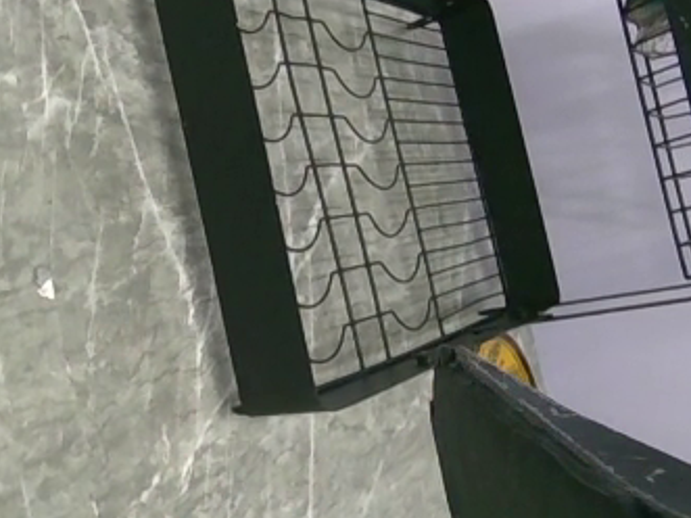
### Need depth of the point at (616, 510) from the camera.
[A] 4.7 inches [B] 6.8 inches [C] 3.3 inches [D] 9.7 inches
C

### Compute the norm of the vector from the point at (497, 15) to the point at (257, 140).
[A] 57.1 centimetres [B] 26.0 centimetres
A

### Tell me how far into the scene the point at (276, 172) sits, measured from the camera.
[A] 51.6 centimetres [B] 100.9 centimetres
A

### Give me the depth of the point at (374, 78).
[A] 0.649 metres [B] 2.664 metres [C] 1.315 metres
A

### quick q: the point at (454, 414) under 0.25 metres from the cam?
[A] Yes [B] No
A

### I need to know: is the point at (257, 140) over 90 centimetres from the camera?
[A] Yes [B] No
B

